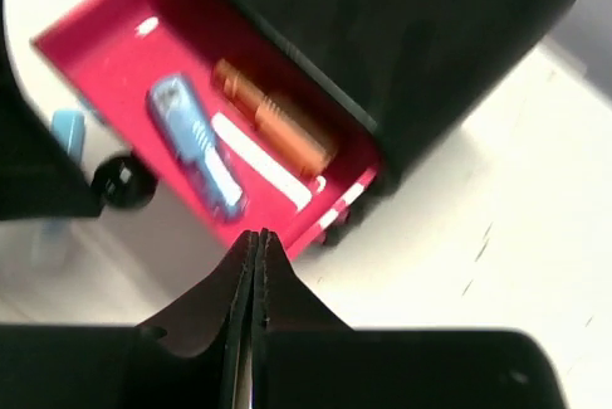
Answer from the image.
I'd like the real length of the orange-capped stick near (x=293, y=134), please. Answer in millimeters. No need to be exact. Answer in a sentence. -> My estimate is 86 mm.
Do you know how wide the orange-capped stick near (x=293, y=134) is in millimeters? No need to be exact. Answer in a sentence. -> It measures about 23 mm.
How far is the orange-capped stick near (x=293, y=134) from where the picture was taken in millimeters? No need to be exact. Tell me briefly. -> 261 mm.
